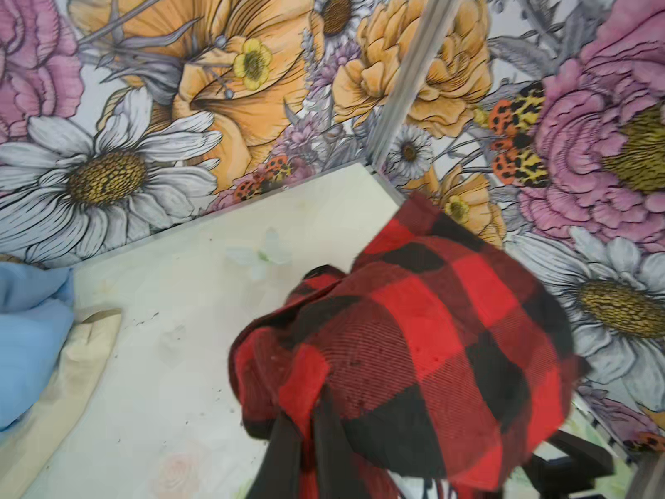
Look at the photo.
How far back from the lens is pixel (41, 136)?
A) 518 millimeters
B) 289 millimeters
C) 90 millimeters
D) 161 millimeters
B
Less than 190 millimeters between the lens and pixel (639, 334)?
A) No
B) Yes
A
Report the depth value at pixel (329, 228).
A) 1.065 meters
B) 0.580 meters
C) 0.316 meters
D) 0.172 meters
B
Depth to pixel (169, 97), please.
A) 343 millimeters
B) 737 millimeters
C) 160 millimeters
A
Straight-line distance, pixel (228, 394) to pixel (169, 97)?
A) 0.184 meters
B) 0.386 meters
B
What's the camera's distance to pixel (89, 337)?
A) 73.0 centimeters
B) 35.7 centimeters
B
